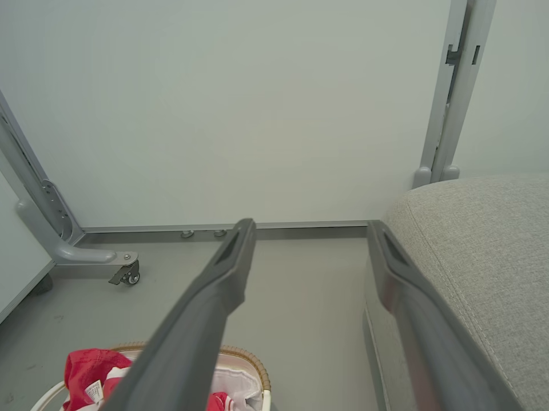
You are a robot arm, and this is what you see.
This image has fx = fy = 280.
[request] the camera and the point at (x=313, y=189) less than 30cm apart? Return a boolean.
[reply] false
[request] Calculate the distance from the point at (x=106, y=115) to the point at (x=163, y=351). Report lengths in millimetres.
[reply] 741mm
